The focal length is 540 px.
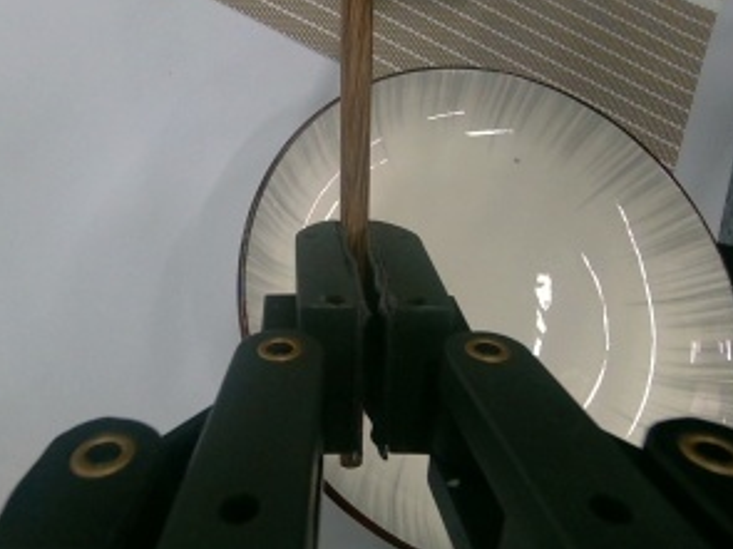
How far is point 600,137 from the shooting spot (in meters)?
0.228

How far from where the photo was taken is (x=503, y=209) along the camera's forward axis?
0.761 feet

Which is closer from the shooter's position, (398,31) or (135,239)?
(135,239)

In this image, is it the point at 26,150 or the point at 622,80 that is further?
the point at 622,80

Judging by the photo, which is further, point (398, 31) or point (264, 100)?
point (398, 31)

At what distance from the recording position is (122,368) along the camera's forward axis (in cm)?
18.7

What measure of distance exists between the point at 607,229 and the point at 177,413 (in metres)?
0.186

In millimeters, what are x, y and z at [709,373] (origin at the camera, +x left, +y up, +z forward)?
(-124, -36, 206)

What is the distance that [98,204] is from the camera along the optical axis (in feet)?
0.667

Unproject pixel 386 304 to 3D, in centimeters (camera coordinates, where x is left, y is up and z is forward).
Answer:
(-0.3, -0.5, 8.6)

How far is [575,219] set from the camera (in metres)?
0.234

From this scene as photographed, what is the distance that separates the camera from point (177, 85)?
8.99 inches

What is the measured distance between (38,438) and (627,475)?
184 mm

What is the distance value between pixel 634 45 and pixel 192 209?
24.9 centimetres

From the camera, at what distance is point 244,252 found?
0.170 meters

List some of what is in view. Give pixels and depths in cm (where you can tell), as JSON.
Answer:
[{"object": "chopstick", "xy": [356, 105]}, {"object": "white plate", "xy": [540, 286], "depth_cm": 22.5}]

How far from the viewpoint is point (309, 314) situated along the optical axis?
8.3 cm

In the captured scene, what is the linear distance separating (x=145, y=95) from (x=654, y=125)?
247 mm
